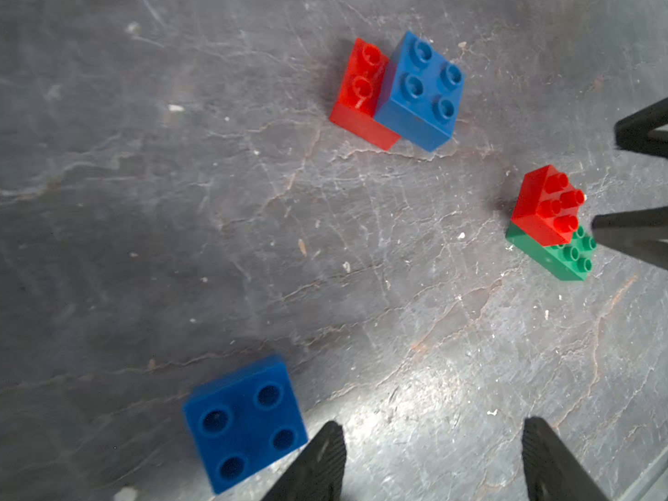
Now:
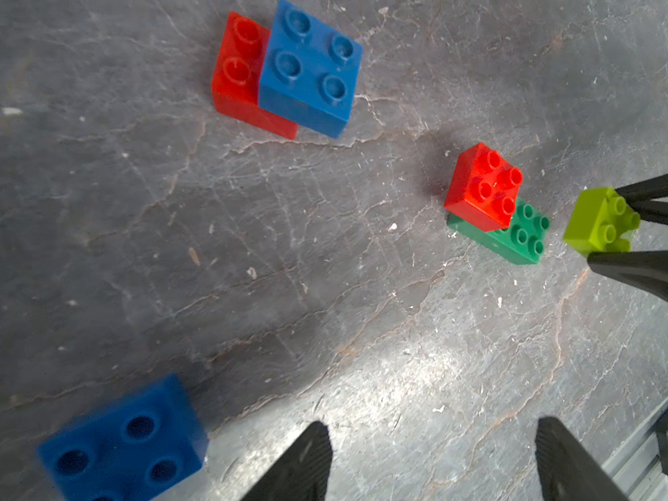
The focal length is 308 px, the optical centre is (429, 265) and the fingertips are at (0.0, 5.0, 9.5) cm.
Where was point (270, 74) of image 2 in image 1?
[399, 93]
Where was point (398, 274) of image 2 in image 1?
[463, 280]
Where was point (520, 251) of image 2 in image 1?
[572, 267]
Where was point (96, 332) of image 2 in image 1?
[220, 308]
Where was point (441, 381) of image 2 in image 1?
[495, 386]
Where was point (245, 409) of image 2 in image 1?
[333, 393]
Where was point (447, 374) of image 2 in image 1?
[500, 379]
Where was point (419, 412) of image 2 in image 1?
[476, 413]
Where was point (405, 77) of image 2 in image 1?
[477, 103]
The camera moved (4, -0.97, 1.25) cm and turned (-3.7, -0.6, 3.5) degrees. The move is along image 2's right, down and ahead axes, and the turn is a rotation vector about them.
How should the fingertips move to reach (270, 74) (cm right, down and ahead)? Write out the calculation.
Match in image 1: (399, 93)
Lens distortion: small
With the camera's turn undone = (399, 93) rotated by (3.7, 0.6, -3.5) degrees = (390, 68)
Parallax in x = 390 - 270 = 120 px
Pixels from centre = 390 - 429 = -39 px
Depth = (focal length * move right - pixels from centre * move ahead) / parallax = (308 * 4 - (-39) * 1.25) / 120 = (1232 - (-48.75)) / 120 = 1280.75 / 120 = 10.7 cm
Right of the camera ≈ -5.5 cm
Down from the camera ≈ -6.2 cm
Offset = (right, down, depth) - fingertips = (-5.5, -6.2, 10.7) - (0.0, 5.0, 9.5) = (-5.5, -11.2, 1.2) cm
Is that point where the fingertips would close? no
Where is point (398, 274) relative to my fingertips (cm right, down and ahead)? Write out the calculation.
Match in image 1: (463, 280)
Lens distortion: small
With the camera's turn undone = (463, 280) rotated by (3.7, 0.6, -3.5) degrees = (466, 258)
Parallax in x = 466 - 398 = 68 px
Pixels from centre = 466 - 429 = 37 px
Depth = (focal length * move right - pixels from centre * move ahead) / parallax = (308 * 4 - 37 * 1.25) / 68 = (1232 - 46.25) / 68 = 1185.75 / 68 = 17.4 cm
Right of the camera = (x - centre x) * depth / focal length = (398 - 429) * 17.4 / 308 = -1.8 cm
Down from the camera = (y - centre y) * depth / focal length = (274 - 265) * 17.4 / 308 = 0.5 cm
Offset = (right, down, depth) - fingertips = (-1.8, 0.5, 17.4) - (0.0, 5.0, 9.5) = (-1.8, -4.5, 7.9) cm
Is that point where the fingertips would close? no
